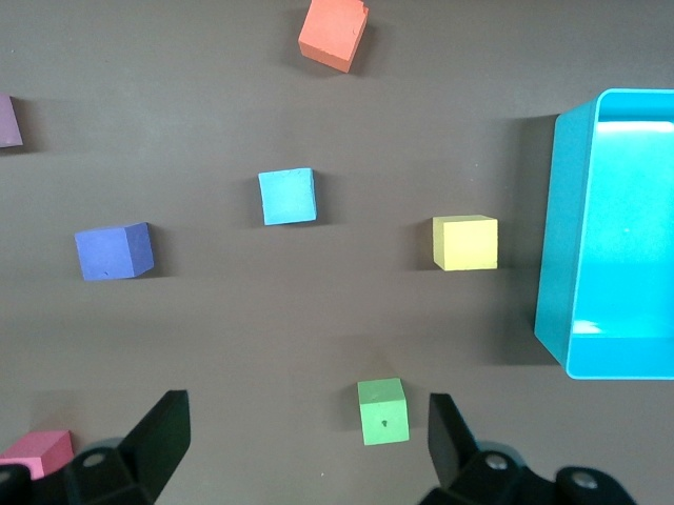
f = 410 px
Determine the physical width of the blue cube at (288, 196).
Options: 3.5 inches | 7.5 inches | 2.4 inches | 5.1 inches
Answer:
2.4 inches
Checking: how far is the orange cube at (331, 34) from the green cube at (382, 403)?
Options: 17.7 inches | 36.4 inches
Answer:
17.7 inches
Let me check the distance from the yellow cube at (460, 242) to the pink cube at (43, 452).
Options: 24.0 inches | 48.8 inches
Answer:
24.0 inches
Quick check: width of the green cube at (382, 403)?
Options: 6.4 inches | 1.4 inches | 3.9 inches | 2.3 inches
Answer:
2.3 inches
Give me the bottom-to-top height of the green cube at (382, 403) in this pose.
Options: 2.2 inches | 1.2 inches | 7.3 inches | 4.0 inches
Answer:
2.2 inches
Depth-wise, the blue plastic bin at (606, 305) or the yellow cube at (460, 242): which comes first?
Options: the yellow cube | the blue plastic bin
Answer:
the yellow cube
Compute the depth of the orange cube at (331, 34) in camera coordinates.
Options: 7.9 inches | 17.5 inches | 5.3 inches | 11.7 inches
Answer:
17.5 inches
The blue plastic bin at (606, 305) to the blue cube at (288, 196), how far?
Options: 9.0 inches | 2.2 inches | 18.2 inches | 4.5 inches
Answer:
18.2 inches
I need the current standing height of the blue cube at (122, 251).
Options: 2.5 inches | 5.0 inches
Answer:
2.5 inches
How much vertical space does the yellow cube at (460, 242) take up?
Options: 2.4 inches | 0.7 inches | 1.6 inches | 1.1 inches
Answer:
2.4 inches
